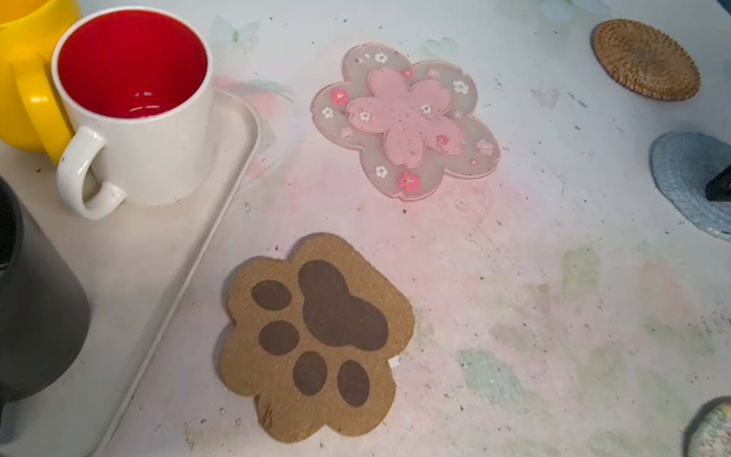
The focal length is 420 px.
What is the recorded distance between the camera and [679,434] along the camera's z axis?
31.5 centimetres

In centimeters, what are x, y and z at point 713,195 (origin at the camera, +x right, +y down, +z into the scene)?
(27.2, -2.4, 41.0)

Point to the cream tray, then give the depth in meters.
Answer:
(142, 261), 0.241 meters

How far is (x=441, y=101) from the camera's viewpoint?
387 millimetres

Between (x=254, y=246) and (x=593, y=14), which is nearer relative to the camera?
(x=254, y=246)

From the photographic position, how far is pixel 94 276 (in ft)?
0.74

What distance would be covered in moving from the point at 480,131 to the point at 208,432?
303 millimetres

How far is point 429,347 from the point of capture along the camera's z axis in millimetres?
283

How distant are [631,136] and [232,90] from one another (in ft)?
1.18

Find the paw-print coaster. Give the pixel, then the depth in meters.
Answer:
[314,339], 0.257 meters

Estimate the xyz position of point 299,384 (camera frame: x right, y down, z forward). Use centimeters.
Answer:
(-4.0, 8.6, 24.2)

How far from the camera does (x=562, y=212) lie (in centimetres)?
37.1

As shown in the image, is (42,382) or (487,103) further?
(487,103)

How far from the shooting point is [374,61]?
0.39 meters

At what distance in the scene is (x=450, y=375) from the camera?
0.28 meters

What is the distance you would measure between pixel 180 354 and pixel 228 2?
11.74 inches

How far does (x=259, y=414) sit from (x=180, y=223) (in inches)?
4.86

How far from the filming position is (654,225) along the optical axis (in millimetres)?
394
